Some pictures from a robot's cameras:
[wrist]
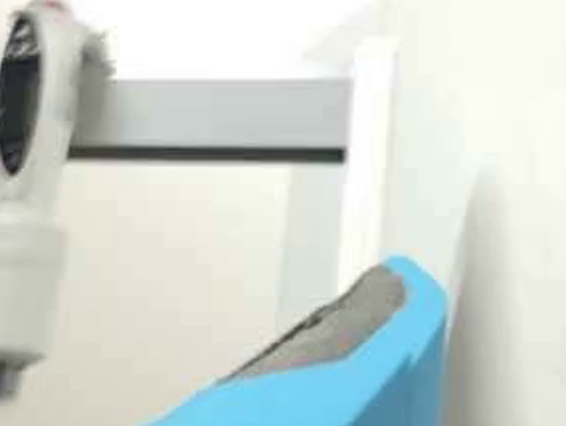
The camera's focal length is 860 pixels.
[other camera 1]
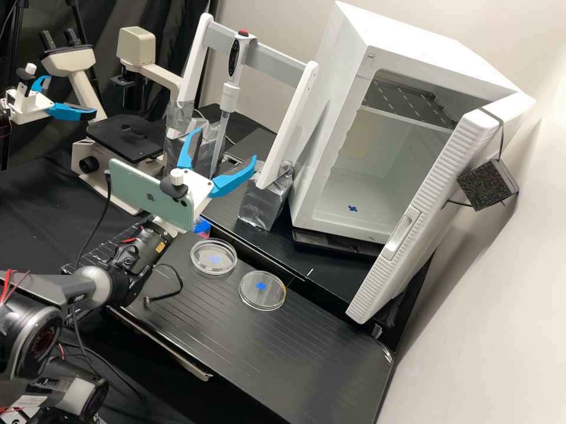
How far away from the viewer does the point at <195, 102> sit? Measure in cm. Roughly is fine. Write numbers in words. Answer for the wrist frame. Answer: Forty-two centimetres.
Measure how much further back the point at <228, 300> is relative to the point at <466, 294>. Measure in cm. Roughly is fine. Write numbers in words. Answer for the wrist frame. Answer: Seventy-four centimetres.
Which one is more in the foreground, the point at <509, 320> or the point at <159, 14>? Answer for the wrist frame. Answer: The point at <509, 320>.
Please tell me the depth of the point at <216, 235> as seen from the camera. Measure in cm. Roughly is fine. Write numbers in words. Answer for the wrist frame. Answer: One hundred nineteen centimetres.
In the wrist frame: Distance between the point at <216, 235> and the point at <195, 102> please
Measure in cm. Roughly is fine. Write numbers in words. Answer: Seventy-eight centimetres.
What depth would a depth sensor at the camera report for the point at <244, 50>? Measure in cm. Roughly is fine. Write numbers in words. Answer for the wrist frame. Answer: One hundred twenty-one centimetres.
